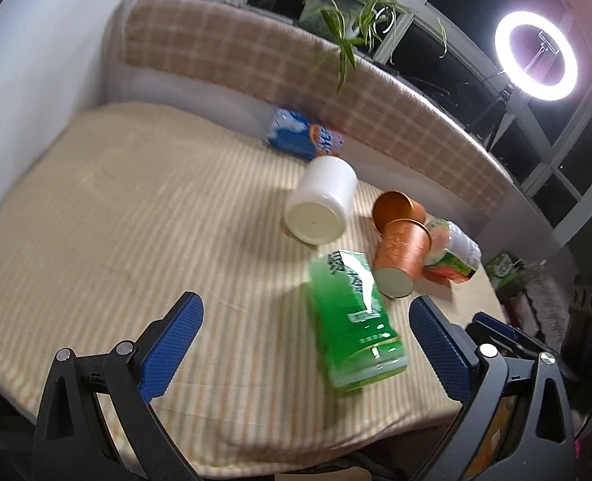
What's the distance from my viewpoint to the white cup at pixel 321,204, in mm? A rough figure will do. Spell it out.
Answer: two hundred forty-six millimetres
What is the depth value of the checked back cushion at pixel 262,66, in mm? A rough figure will do. Spell it out.
Answer: three hundred twenty-one millimetres
Checking: how far is the green tea cup at pixel 354,314 from my camera right now, in mm? A rough figure will do. Spell it out.
Answer: one hundred eighty-seven millimetres
From the camera's point of view, is the blue-and-orange snack bag at pixel 303,139 or the spot at 417,417 farther away?
Answer: the blue-and-orange snack bag at pixel 303,139
Measure the spot at 262,353 to the green tea cup at pixel 354,314, straight line. Report lengths in mm. A rough figure will do. Spell it out.
Answer: eighty-one millimetres
I'm trying to figure out if the spot at 115,277 or the spot at 420,353 is closer to the camera. Which?
Answer: the spot at 115,277
Is the spot at 402,377 or the spot at 262,353 the nearer one?
Answer: the spot at 262,353
